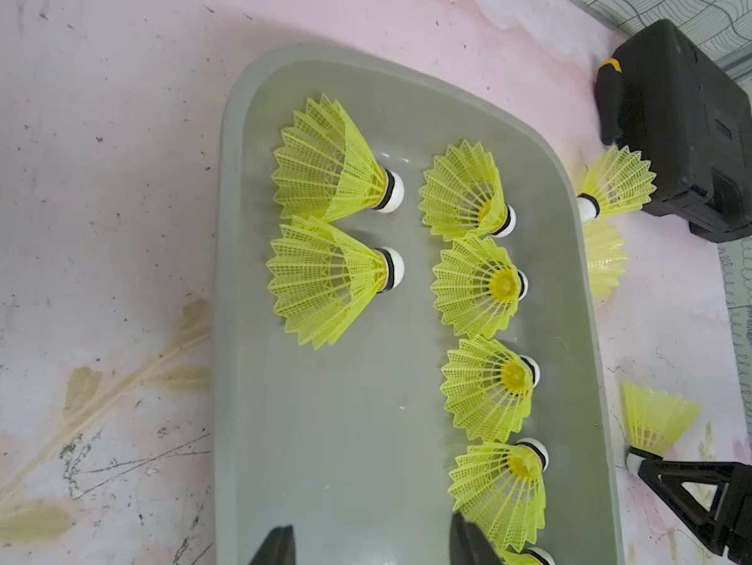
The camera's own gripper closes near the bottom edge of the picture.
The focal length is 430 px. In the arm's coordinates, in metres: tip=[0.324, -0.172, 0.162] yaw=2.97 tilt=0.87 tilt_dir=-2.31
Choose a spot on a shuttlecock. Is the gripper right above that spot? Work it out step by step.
Shuttlecock: pixel (330, 179)
Where the gripper would land: (219, 479)
Offset right in the picture: about 0.033 m
Offset up in the picture: about 0.140 m
Picture right, in the arm's axes = (cos(yaw), sin(yaw)) = (cos(2.97), sin(2.97)) = (-0.985, 0.171)
Picture up, in the arm's axes = (-sin(yaw), cos(yaw)) = (-0.171, -0.985)
Move = offset right * picture right + offset up * picture up = 0.033 * (-0.985, 0.171) + 0.140 * (-0.171, -0.985) = (-0.056, -0.132) m
Target = tip + move = (0.324, -0.172) + (-0.056, -0.132) = (0.268, -0.304) m
Length of the move = sqrt((-0.056)^2 + (-0.132)^2) = 0.143 m
Lined up (within 0.02 m)? 0.143 >= 0.02, so no
